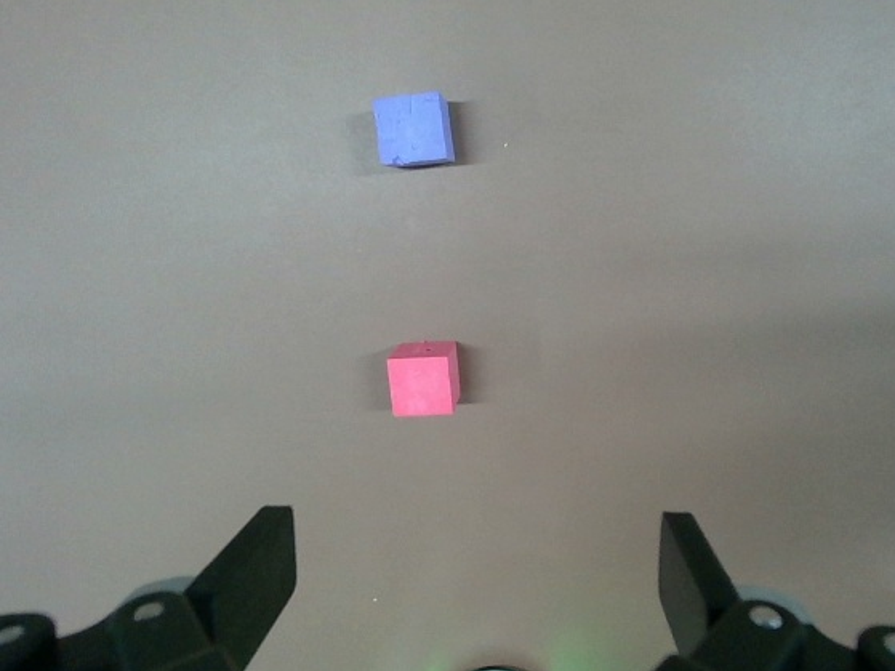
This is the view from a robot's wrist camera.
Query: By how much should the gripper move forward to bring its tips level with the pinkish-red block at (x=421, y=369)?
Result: 43.6 cm.
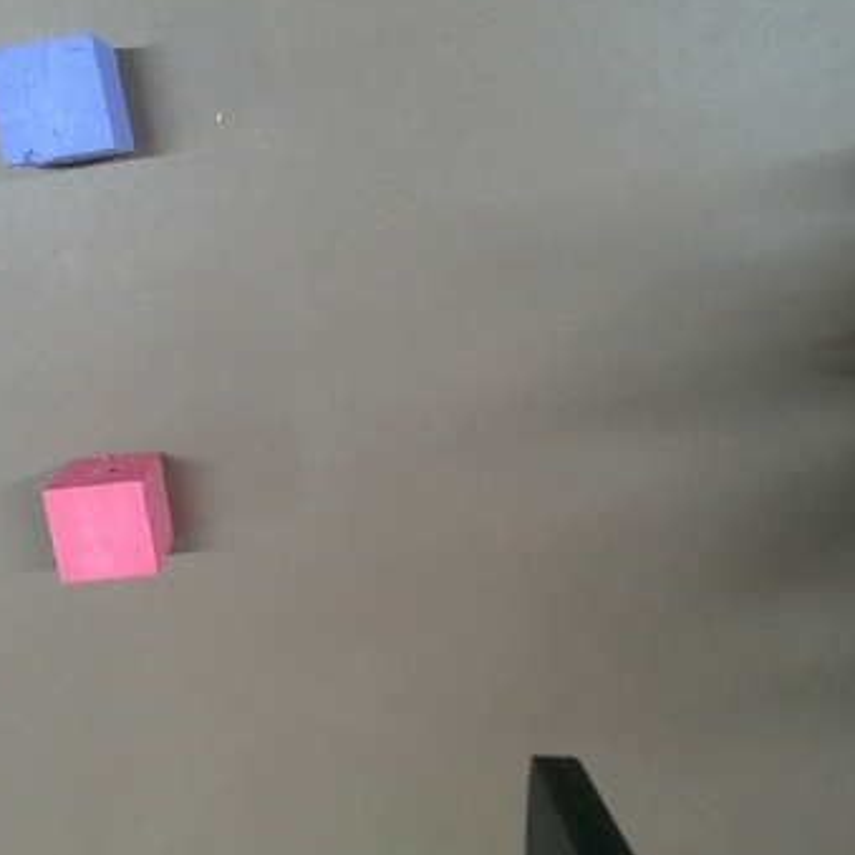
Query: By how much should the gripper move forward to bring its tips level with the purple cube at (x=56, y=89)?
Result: 36.7 cm.
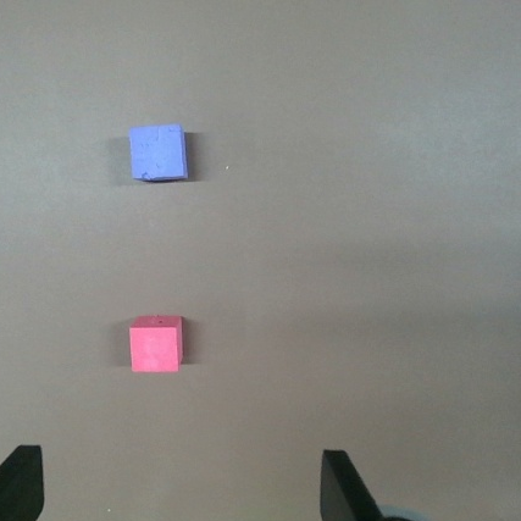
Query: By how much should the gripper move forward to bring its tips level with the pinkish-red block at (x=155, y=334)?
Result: 43.3 cm.
